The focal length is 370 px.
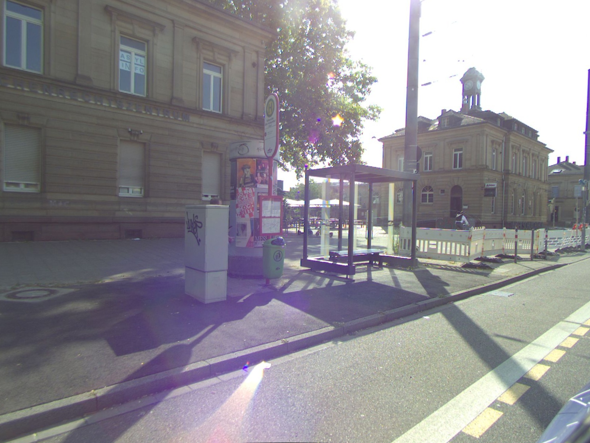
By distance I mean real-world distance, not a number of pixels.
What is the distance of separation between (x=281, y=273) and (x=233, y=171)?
2311 mm

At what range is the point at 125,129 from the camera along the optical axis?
13.7 meters

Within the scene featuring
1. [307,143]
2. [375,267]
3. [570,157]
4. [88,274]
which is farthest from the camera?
[570,157]

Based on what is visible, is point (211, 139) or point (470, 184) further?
point (470, 184)

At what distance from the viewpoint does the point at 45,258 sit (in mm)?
8738

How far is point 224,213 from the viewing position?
569 centimetres

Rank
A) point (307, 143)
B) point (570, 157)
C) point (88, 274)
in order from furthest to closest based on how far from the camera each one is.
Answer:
point (570, 157) > point (307, 143) > point (88, 274)

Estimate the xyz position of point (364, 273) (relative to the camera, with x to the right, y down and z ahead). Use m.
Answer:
(1.63, 1.18, 8.67)

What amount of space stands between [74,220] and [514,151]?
4218 cm

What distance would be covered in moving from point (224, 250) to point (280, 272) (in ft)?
8.70

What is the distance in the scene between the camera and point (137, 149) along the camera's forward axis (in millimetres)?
14372

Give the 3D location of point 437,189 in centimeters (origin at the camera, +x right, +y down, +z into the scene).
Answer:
(1539, -331, 3986)

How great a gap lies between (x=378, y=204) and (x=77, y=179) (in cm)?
3808

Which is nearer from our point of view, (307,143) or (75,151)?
(75,151)

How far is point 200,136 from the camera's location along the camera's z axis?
15769mm

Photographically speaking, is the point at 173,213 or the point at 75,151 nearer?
the point at 75,151

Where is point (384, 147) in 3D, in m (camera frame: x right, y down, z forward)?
(10.95, -8.75, 45.08)

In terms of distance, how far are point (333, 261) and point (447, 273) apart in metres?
3.01

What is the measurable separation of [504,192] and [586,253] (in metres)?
25.3

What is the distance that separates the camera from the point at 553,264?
38.5 feet

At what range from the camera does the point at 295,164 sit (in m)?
36.3

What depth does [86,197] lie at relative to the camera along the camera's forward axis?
42.5 feet

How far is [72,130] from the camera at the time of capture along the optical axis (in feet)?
41.5
